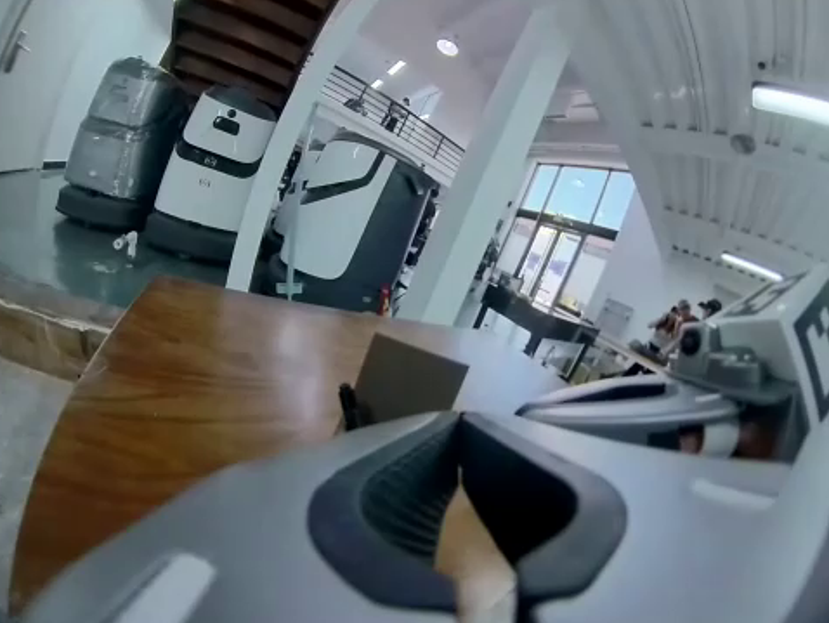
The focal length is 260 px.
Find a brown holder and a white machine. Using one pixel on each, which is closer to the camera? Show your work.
Brown holder: pixel (410, 379), depth: about 19.8 cm
White machine: pixel (221, 179), depth: about 116.9 cm
Depths: 19.8 < 116.9
Closer: brown holder
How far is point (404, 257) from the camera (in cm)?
157.5
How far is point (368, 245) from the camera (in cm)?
137.8
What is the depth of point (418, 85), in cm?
593.9
